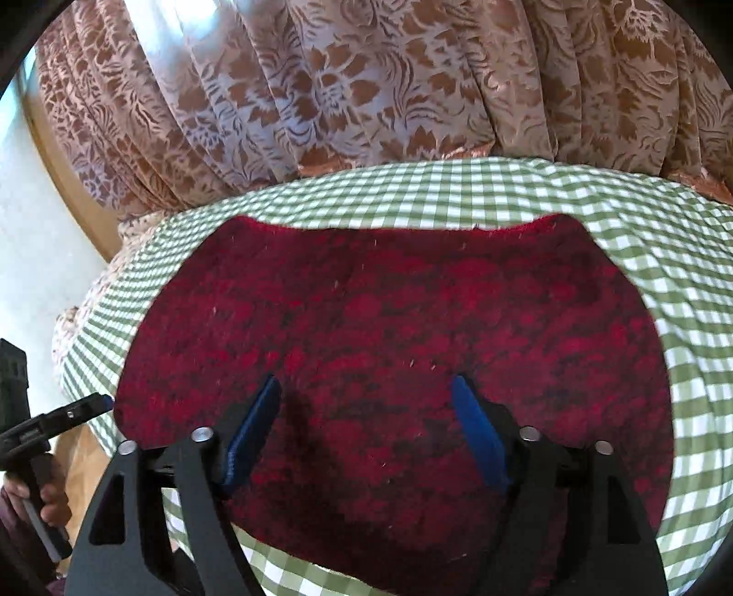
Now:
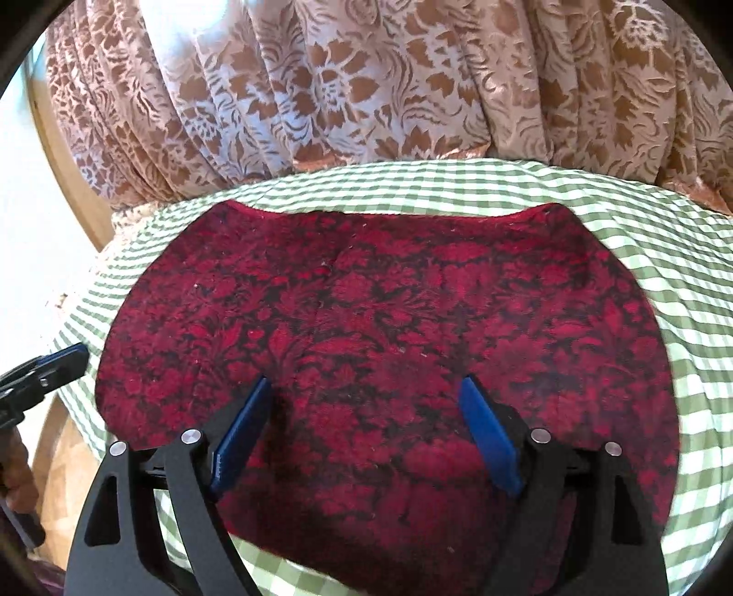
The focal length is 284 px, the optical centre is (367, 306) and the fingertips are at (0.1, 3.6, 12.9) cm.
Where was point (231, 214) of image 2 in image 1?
[243, 231]
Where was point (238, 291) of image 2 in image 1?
[255, 314]
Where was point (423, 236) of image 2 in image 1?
[433, 250]
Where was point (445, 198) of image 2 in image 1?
[452, 202]
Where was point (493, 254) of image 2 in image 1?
[503, 268]
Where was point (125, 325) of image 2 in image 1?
[143, 344]
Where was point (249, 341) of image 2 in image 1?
[266, 363]
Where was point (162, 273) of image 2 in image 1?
[177, 294]
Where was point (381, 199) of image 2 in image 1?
[389, 206]
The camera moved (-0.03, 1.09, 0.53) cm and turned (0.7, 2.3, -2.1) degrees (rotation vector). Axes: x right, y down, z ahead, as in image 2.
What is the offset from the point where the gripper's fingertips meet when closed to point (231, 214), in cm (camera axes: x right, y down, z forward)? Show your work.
Match in image 1: (243, 231)
Lens distortion: too large to triangulate
Depth ≈ 26.2 cm
Right of the camera ≈ -14.3 cm
Down from the camera ≈ -9.6 cm
From the fingertips = (right, down, depth) - fingertips = (-14.3, -9.6, 26.2) - (0.1, 3.6, 12.9) = (-14.4, -13.2, 13.3) cm
Between the fingers? no
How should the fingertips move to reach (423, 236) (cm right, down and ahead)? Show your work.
Match in image 1: (433, 250)
Lens distortion: too large to triangulate
Depth ≈ 16.3 cm
Right of the camera = (x - centre x) × depth / focal length = (423 - 367) × 16.3 / 284 = 3.2 cm
Down from the camera = (y - centre y) × depth / focal length = (236 - 306) × 16.3 / 284 = -4.0 cm
From the fingertips = (right, down, depth) - fingertips = (3.2, -4.0, 16.3) - (0.1, 3.6, 12.9) = (3.1, -7.6, 3.4) cm
Between the fingers? no
